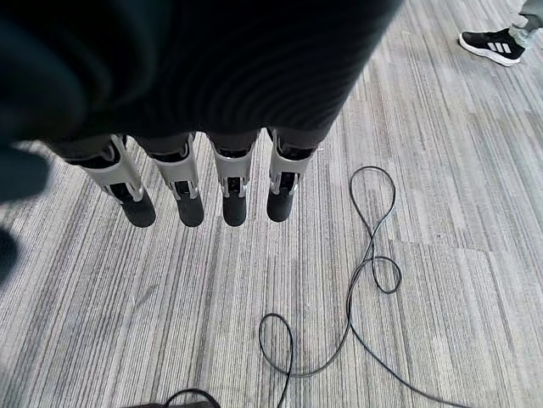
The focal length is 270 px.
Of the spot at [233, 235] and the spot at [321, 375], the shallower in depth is the spot at [321, 375].
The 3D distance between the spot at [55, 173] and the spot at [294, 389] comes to 646 mm.
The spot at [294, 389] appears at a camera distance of 463 mm.
